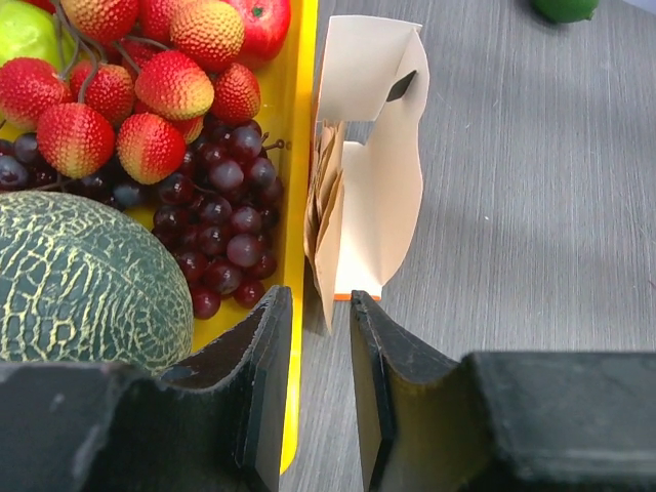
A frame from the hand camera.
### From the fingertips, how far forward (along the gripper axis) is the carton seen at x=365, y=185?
0.174 m

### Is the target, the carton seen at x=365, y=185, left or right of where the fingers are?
right

